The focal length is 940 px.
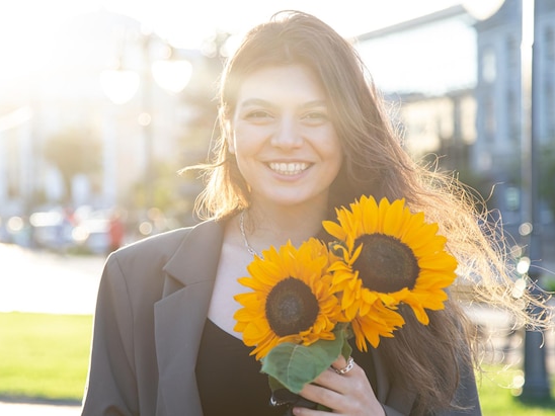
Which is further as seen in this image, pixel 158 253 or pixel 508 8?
pixel 508 8

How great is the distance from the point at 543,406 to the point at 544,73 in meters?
38.4

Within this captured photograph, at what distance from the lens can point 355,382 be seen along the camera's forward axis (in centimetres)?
240

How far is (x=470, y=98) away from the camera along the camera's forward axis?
54.4 meters

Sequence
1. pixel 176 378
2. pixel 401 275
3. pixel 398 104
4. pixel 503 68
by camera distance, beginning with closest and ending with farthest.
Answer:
pixel 401 275 → pixel 176 378 → pixel 398 104 → pixel 503 68

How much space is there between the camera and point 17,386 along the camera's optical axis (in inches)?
413

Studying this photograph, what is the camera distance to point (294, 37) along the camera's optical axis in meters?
2.86

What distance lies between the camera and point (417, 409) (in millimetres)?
2863

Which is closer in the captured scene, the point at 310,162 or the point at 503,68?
the point at 310,162

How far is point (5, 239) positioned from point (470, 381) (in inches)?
2177

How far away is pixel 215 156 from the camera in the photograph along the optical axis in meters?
3.77

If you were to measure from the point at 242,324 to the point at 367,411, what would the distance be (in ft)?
1.68

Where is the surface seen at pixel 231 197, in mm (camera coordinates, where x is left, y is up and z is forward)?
(162, 36, 3287)

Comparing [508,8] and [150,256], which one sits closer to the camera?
[150,256]

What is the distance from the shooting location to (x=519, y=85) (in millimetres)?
47443

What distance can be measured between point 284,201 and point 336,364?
28.0 inches

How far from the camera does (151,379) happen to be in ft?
9.48

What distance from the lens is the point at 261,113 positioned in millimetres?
2783

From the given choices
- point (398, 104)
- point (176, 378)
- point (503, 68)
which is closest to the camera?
point (176, 378)

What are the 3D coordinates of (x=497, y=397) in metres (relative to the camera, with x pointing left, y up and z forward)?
(-2.38, -2.05, 10.19)

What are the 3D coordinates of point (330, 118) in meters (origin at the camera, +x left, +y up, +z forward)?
(-0.16, 0.27, 2.81)

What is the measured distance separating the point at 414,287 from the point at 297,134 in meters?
0.81

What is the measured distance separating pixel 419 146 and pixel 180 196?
18.9m
